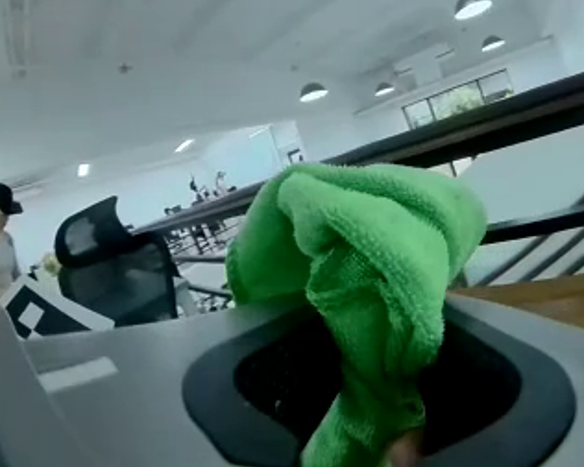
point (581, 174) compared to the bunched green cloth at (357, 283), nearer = the bunched green cloth at (357, 283)
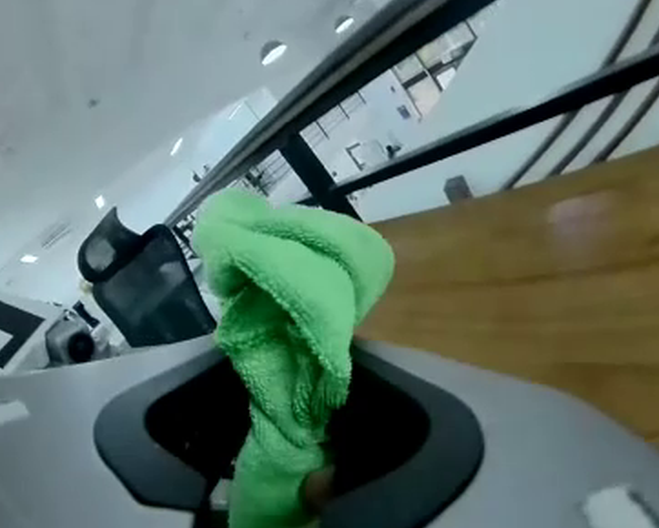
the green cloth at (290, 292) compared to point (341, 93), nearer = the green cloth at (290, 292)
